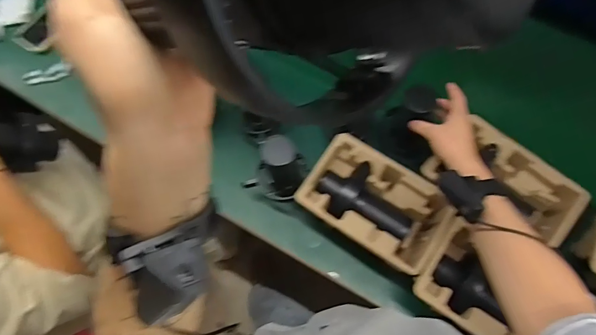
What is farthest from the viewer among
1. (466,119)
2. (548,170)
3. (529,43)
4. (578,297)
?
(529,43)

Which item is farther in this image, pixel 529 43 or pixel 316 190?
pixel 529 43

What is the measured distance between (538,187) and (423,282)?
264mm

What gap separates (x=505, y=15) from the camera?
36.66 inches

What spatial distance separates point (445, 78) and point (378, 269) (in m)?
0.657

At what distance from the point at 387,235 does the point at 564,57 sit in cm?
65.9

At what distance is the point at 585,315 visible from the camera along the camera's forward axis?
0.365 meters

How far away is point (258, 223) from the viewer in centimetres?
72.8

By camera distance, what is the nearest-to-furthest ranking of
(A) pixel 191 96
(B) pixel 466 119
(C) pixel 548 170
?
(A) pixel 191 96
(B) pixel 466 119
(C) pixel 548 170

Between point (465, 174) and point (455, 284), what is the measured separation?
18.4cm

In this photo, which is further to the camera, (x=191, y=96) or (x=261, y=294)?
(x=261, y=294)

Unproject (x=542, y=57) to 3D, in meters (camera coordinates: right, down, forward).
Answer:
(0.580, -0.261, 0.921)

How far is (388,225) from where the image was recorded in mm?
650

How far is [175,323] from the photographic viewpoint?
0.933ft

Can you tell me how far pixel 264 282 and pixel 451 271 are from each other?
0.823m

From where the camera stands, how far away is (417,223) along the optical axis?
0.653 m

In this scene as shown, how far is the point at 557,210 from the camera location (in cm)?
62.6

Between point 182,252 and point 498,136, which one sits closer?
point 182,252

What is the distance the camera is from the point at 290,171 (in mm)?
704

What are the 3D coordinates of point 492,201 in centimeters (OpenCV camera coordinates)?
(24.3, 4.2, 48.6)

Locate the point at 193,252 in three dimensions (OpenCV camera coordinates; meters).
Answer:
(-0.058, 0.047, 0.216)

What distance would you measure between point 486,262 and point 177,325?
357 mm

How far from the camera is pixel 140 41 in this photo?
0.176 m
